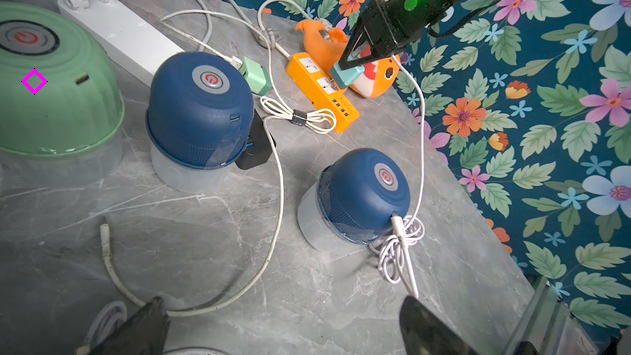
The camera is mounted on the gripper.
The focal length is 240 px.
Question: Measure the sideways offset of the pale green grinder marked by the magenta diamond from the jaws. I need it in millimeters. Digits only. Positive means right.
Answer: -144

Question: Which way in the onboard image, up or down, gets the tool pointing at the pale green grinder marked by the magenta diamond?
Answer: up

